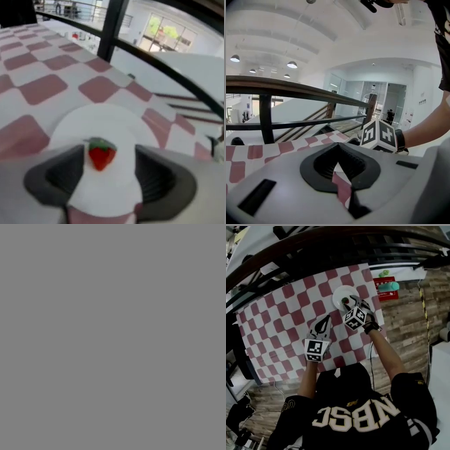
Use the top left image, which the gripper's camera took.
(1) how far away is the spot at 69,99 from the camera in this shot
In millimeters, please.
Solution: The camera is 174 mm from the spot at 69,99.
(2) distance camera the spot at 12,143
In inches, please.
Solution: 4.1 in, roughly.
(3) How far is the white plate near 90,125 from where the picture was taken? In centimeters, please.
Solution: It's about 14.9 cm away.
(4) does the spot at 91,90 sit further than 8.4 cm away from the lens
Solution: yes
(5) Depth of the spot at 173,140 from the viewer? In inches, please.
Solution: Looks like 7.4 in.
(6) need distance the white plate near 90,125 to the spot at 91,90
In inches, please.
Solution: approx 3.3 in
